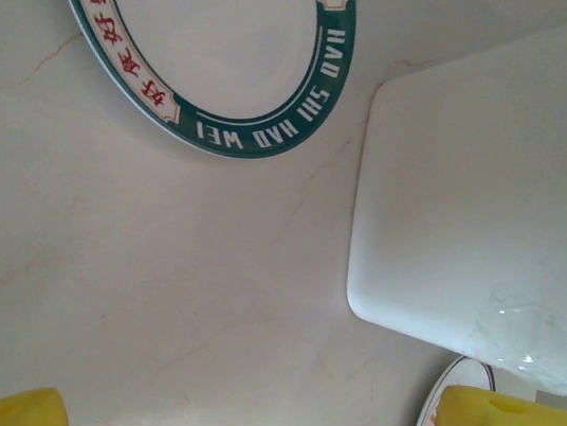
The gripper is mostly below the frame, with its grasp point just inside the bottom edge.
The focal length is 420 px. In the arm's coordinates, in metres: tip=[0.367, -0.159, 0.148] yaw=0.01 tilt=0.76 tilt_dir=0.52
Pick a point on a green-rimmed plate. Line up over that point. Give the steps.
Green-rimmed plate: pixel (254, 132)
Going straight down, the gripper lands at: (75, 309)
Gap right in the picture ~ 0.098 m
Gap up in the picture ~ 0.087 m
Picture right, in the arm's axes = (cos(yaw), sin(yaw)) = (cos(0.01), sin(0.01)) = (1.000, 0.010)
Picture up, in the arm's axes = (-sin(yaw), cos(yaw)) = (-0.010, 1.000)
Move = gap right * picture right + gap up * picture up = 0.098 * (1.000, 0.010) + 0.087 * (-0.010, 1.000) = (0.097, 0.088) m
New position = tip + move = (0.367, -0.159) + (0.097, 0.088) = (0.464, -0.071) m
Length of the move = sqrt(0.097**2 + 0.088**2) = 0.131 m
Already lined up (within 0.02 m)? 0.131 >= 0.02, so no
